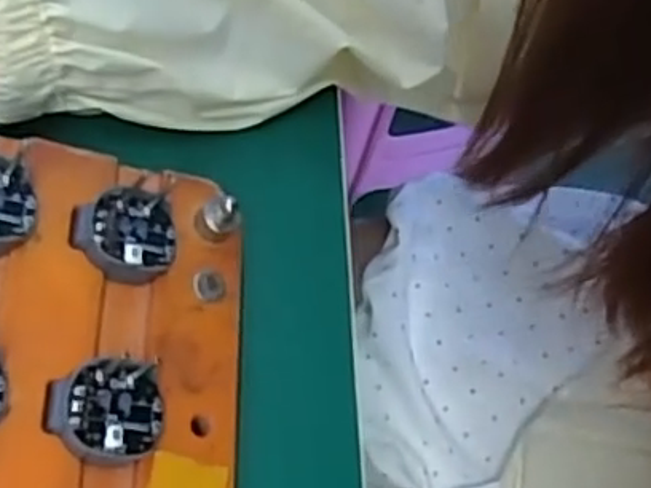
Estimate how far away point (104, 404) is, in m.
0.23
